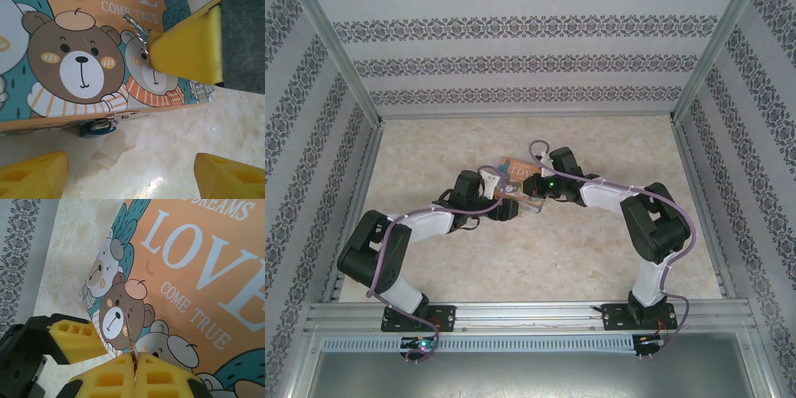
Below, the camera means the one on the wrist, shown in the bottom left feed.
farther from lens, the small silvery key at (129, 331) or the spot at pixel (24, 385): spot at pixel (24, 385)
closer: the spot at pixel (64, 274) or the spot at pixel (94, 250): spot at pixel (94, 250)
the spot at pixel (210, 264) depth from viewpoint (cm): 7.7
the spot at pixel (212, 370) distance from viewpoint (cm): 7.0
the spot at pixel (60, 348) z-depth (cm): 16.8
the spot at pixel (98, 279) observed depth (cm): 14.7
